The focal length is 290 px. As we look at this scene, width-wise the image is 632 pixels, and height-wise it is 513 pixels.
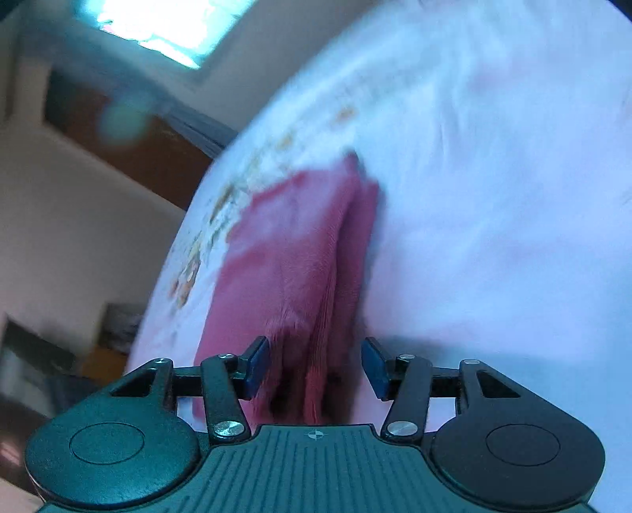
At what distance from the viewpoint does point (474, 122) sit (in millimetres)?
176

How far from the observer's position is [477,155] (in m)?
0.16

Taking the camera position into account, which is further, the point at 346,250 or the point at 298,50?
the point at 298,50

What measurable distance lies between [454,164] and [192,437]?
208mm

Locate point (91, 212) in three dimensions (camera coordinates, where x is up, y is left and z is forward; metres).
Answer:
(0.533, 1.967, 2.003)

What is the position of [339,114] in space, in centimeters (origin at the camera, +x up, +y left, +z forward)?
(22.8, -3.7, 37.8)

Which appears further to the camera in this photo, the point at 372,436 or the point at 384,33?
the point at 384,33

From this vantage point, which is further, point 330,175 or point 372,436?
point 330,175

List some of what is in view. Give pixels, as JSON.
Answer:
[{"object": "window", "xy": [166, 28]}]

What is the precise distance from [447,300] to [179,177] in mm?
2565

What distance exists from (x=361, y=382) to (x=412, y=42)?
1.465ft

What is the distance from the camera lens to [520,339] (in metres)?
0.10

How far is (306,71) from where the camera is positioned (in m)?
0.79

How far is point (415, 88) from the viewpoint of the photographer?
10.06 inches

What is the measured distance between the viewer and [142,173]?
2.21 metres

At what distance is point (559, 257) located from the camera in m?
0.10

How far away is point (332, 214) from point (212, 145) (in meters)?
1.90

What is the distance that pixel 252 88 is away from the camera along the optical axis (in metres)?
1.54
